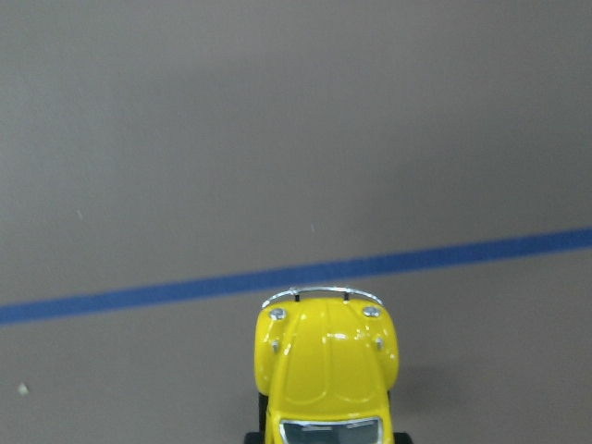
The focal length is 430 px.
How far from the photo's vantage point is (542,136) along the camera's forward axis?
0.231m

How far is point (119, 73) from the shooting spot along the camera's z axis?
25.0cm

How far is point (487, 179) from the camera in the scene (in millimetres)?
228

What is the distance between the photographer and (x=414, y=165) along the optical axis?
0.231 m

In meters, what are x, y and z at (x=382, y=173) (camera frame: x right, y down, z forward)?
(0.047, -0.027, 0.231)

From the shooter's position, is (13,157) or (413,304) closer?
(413,304)

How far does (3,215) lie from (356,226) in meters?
0.194

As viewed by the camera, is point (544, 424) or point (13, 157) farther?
point (13, 157)

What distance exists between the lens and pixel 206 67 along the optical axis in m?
0.248

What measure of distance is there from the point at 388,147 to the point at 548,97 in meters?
0.093

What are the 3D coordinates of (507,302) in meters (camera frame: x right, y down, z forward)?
(0.106, 0.040, 0.216)

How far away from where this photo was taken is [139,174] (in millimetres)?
237

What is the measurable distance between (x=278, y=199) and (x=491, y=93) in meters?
0.131

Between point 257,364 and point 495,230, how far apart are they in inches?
5.85

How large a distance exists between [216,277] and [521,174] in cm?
17.0

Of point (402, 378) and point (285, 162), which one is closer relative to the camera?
point (402, 378)

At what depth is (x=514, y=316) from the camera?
0.214 m

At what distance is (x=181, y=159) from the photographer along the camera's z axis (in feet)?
0.780

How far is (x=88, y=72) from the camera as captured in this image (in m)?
0.250

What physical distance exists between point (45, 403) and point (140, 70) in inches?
7.35

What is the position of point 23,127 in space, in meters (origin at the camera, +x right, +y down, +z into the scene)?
(-0.156, -0.055, 0.244)
